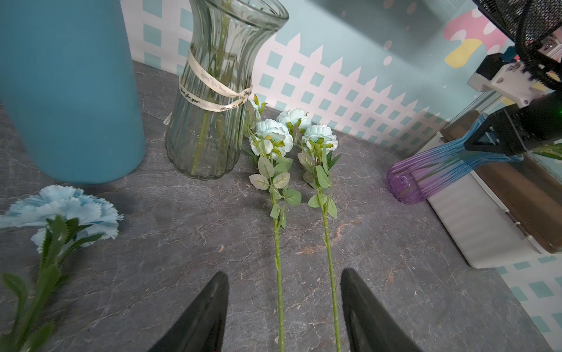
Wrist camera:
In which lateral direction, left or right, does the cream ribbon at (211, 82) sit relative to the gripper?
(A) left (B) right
A
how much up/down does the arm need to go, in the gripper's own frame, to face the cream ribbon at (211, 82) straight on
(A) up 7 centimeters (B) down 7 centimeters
A
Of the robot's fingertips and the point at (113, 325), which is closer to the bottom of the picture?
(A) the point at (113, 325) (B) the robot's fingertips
A
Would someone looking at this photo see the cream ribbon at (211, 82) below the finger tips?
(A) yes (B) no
B
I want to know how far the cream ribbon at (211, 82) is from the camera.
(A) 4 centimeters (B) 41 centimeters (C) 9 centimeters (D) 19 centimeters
D
